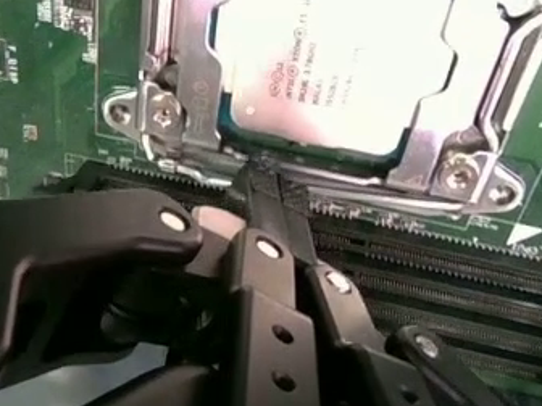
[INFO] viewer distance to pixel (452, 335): 17.9 cm
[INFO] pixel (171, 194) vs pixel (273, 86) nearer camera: Pixel (273, 86)
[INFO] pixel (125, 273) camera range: 10.2 cm
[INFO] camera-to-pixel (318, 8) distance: 13.2 cm
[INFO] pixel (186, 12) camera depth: 13.8 cm
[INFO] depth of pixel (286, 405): 7.6 cm
